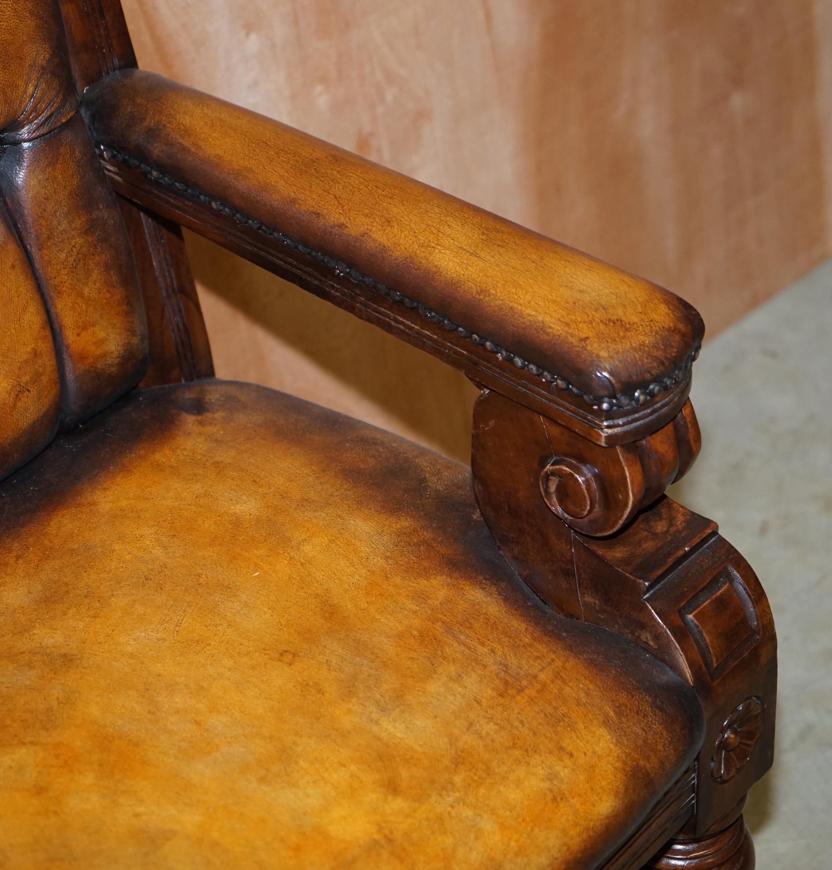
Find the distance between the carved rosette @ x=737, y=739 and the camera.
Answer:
About 93.5 centimeters.
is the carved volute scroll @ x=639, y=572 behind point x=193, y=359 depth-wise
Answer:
no
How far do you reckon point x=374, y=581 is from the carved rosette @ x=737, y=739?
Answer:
Around 20.1 centimeters, point to point.
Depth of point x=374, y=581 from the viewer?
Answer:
I'd say 95.0 centimeters.
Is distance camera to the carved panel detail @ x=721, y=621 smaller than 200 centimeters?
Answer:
yes
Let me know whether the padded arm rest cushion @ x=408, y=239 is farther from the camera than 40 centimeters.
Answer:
yes
